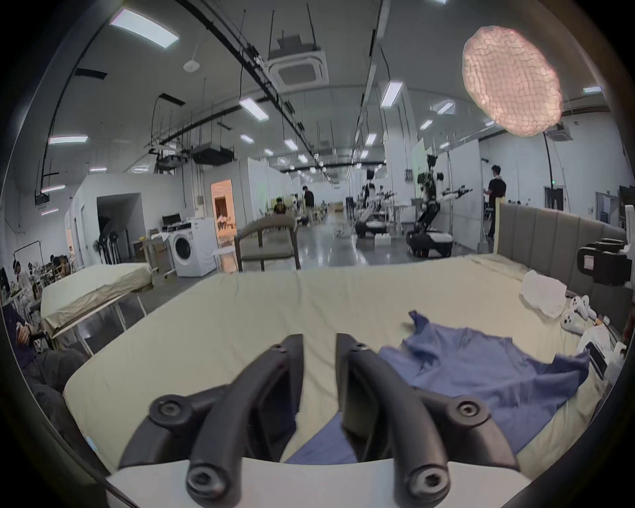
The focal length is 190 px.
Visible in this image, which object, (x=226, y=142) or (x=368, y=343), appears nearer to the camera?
(x=368, y=343)

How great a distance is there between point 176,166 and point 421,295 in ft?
29.001

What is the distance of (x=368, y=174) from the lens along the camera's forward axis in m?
3.950

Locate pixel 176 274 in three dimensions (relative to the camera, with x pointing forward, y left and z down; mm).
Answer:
(2676, 2491, 357)

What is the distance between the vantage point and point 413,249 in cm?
256.8

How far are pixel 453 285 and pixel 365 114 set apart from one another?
760.0 cm

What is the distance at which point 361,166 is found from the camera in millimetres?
7508

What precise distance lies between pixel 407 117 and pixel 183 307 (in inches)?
284.43

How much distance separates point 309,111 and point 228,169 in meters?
4.085

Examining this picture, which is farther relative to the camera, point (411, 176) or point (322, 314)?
point (411, 176)

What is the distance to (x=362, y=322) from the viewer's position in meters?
0.548

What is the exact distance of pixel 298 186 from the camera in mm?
7980

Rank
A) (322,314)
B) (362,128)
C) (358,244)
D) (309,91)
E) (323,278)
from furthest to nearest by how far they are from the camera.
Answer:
(362,128) → (309,91) → (358,244) → (323,278) → (322,314)

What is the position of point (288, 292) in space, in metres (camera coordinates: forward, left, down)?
(0.808, 0.129, 0.168)

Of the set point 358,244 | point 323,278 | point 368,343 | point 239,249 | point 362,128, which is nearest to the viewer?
point 368,343

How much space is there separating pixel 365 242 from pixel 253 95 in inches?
217.45

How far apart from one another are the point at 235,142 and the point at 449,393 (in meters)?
9.957

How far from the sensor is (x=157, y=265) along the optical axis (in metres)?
3.556

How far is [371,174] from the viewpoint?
12.892ft

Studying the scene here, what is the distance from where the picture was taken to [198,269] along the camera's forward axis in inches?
96.10

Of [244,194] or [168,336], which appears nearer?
[168,336]

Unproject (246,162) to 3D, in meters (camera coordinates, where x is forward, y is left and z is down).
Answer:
(6.533, 2.818, -3.658)

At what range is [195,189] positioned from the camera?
644.0 centimetres
